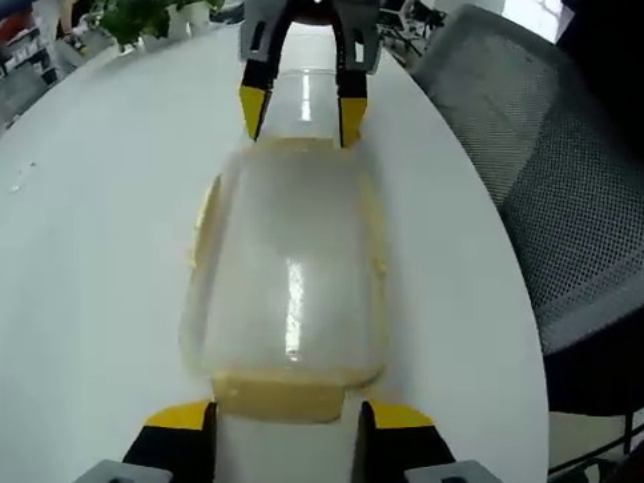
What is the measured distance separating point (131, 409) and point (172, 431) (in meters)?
0.07

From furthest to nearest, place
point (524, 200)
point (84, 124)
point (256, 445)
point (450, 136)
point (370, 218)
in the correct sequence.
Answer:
point (84, 124)
point (450, 136)
point (524, 200)
point (370, 218)
point (256, 445)

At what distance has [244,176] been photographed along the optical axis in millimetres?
207

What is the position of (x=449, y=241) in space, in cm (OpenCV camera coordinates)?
(8.7, -0.2, 18.0)

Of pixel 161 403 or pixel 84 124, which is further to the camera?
pixel 84 124

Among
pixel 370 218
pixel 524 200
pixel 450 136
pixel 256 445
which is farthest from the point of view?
pixel 450 136

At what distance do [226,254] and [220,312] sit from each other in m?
0.04

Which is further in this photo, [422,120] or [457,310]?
[422,120]

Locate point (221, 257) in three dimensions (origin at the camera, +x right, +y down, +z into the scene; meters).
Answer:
(-0.061, 0.009, 0.164)

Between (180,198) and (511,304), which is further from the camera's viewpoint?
(180,198)

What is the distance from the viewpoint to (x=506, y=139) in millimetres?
249

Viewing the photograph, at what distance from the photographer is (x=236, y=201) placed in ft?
0.63

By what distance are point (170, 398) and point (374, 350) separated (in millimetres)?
109

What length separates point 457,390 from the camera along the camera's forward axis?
0.402ft

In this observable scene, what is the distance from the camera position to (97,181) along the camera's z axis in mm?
210

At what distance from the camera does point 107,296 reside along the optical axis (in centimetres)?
14.3

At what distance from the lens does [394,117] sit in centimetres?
27.7

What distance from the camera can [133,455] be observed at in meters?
0.05

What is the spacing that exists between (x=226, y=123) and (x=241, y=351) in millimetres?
224

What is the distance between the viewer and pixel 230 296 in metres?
0.15

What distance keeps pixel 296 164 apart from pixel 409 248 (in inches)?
4.25

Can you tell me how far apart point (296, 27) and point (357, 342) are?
768 mm

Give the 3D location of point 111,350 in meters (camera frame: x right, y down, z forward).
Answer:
(-0.124, 0.062, 0.123)
